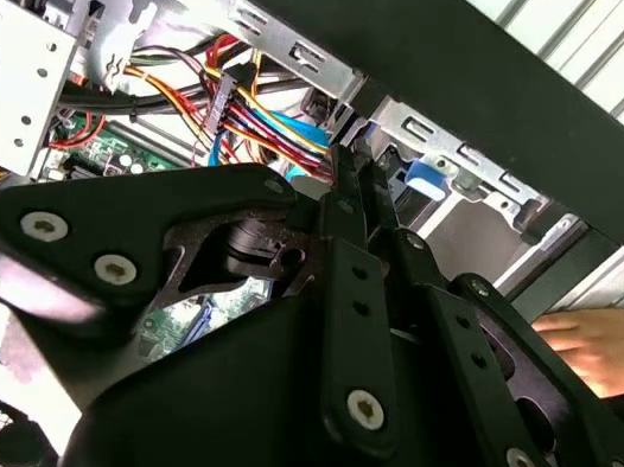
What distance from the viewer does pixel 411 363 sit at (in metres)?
0.089

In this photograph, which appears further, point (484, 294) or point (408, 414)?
point (484, 294)

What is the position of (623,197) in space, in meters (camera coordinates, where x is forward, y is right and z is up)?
(0.180, 0.123, 0.014)

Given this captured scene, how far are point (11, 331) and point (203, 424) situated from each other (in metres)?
0.033

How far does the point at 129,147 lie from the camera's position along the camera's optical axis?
0.334 meters

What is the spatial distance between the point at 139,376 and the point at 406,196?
0.508 ft

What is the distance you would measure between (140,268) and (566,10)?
34.5 cm

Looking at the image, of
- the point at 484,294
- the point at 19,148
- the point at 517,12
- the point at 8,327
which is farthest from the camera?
the point at 517,12

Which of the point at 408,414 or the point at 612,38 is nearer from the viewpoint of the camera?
the point at 408,414

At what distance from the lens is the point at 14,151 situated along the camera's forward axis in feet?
0.574

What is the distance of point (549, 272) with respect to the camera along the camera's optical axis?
0.201m

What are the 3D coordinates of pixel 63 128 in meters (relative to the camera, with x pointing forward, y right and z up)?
(0.324, -0.172, 0.073)

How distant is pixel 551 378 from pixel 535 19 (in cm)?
29.3

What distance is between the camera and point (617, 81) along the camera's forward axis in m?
0.333

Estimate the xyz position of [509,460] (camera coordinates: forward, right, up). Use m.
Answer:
(0.067, 0.028, -0.033)

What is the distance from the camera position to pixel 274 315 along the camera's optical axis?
0.085m

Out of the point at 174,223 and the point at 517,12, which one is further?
the point at 517,12

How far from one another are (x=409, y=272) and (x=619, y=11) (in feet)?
1.029

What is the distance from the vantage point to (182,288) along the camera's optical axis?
103mm

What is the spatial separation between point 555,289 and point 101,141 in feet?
0.982

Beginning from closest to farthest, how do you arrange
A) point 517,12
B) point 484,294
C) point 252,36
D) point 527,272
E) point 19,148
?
point 484,294, point 252,36, point 19,148, point 527,272, point 517,12

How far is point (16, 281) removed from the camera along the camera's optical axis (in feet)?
0.217

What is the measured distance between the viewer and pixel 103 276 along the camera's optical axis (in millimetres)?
69
